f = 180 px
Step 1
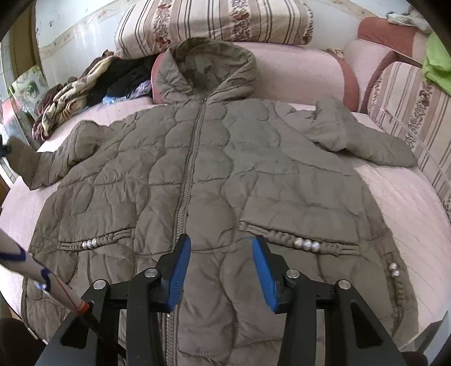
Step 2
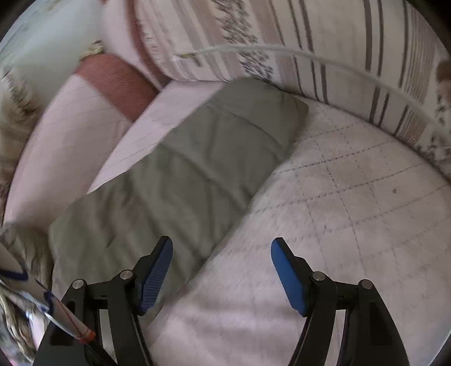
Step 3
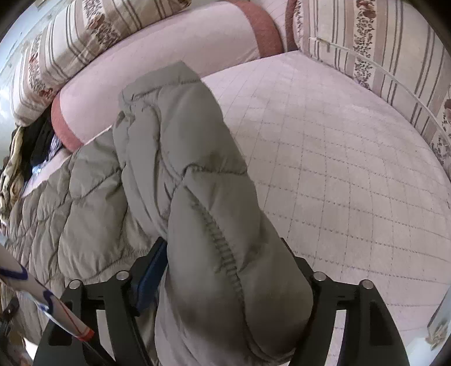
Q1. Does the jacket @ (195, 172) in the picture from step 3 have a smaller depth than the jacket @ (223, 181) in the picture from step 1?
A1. Yes

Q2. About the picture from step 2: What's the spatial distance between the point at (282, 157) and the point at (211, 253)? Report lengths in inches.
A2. 4.6

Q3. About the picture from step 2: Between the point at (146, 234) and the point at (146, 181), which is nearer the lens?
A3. point at (146, 234)

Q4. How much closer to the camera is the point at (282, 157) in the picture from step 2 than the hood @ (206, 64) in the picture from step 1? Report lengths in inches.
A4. 11.3

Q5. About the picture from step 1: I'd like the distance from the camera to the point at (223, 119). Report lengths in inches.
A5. 14.8

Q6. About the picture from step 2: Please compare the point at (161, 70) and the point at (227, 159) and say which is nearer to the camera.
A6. point at (227, 159)

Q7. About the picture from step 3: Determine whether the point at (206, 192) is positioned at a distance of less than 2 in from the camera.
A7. No

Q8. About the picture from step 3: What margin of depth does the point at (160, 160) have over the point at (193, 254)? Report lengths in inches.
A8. 1.4

